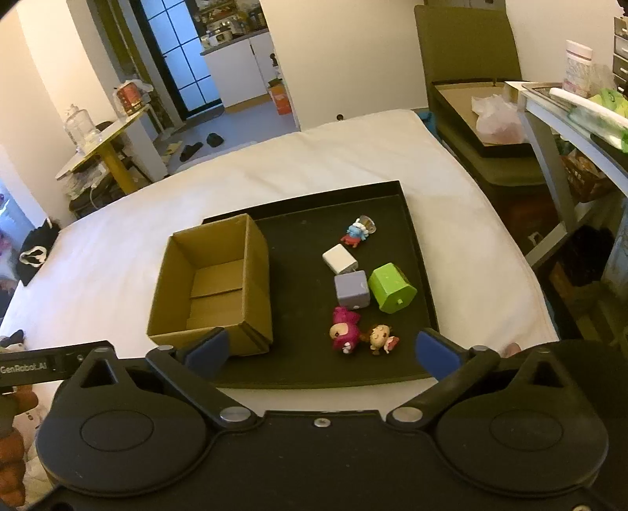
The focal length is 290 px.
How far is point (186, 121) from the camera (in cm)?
293.1
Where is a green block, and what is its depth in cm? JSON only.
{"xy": [391, 289], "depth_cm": 36.8}
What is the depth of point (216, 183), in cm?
76.0
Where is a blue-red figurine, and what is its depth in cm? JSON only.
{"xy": [357, 232], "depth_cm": 47.8}
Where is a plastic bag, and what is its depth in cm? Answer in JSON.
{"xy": [491, 118], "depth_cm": 57.2}
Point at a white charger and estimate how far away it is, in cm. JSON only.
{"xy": [340, 258], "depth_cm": 45.6}
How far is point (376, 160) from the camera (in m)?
0.644
